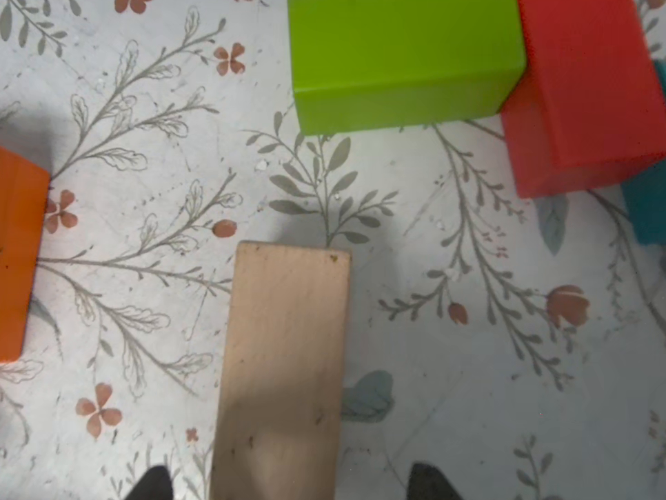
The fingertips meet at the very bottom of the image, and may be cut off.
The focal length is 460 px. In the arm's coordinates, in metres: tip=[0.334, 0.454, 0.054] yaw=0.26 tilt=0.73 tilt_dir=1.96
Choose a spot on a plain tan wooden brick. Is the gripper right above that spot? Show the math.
Plain tan wooden brick: at (282, 376)
Spot straight below the gripper: (304, 482)
Gap right in the image ≈ -0.005 m
Gap up in the image ≈ 0.022 m
Image right, in the arm's axes = (cos(yaw), sin(yaw)) = (cos(0.26), sin(0.26)) = (0.966, 0.257)
Image up, in the arm's axes = (-sin(yaw), cos(yaw)) = (-0.257, 0.966)
Move = gap right × image right + gap up × image up = -0.005 × (0.966, 0.257) + 0.022 × (-0.257, 0.966) = (-0.010, 0.020) m
Goal = tip + move = (0.334, 0.454) + (-0.010, 0.020) = (0.324, 0.474) m
Length of the move = √((-0.010)² + 0.020²) = 0.022 m
Lined up (within 0.02 m)? 0.022 ≥ 0.02, so no
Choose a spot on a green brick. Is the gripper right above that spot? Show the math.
Green brick: at (405, 48)
Spot straight below the gripper: (304, 482)
Gap right in the image ≈ 0.026 m
Gap up in the image ≈ 0.100 m
Image right, in the arm's axes = (cos(yaw), sin(yaw)) = (cos(0.26), sin(0.26)) = (0.966, 0.257)
Image up, in the arm's axes = (-sin(yaw), cos(yaw)) = (-0.257, 0.966)
Move = gap right × image right + gap up × image up = 0.026 × (0.966, 0.257) + 0.100 × (-0.257, 0.966) = (-0.001, 0.103) m
Goal = tip + move = (0.334, 0.454) + (-0.001, 0.103) = (0.333, 0.557) m
Length of the move = √((-0.001)² + 0.103²) = 0.103 m
Lined up (within 0.02 m)? 0.103 ≥ 0.02, so no
